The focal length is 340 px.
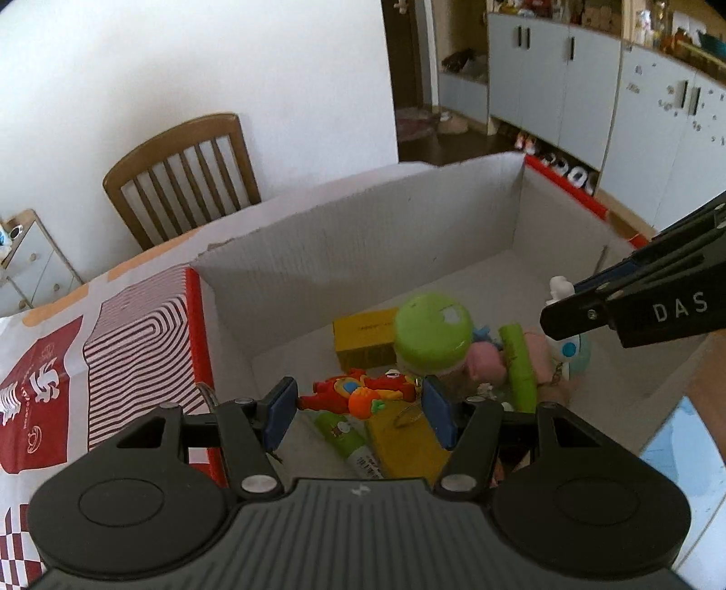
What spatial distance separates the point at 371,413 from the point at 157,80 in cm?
104.1

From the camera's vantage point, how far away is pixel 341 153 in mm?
1114

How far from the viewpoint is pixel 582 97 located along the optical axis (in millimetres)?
1296

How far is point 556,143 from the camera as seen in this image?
1654mm

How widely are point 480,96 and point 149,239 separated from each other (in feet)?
7.67

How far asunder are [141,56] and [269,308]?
0.94 meters

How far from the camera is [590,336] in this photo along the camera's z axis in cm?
24.1

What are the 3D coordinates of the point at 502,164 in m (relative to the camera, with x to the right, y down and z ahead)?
(0.117, -0.114, 0.245)

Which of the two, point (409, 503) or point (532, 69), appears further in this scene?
point (532, 69)

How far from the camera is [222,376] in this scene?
6.46 inches

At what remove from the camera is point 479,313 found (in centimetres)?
27.6

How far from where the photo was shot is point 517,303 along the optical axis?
277mm

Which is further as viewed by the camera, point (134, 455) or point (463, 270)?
point (463, 270)

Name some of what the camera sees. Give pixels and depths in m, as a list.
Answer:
- orange-red plastic toy [359, 393]: 0.144 m
- yellow carton [365, 336]: 0.237 m
- green tube [517, 363]: 0.206 m

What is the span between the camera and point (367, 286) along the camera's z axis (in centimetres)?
27.7

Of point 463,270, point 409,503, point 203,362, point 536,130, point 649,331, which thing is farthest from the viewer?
point 536,130

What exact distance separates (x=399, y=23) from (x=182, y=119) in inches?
89.98

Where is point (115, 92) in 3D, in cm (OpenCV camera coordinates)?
(-69.3, -59.9, 63.6)
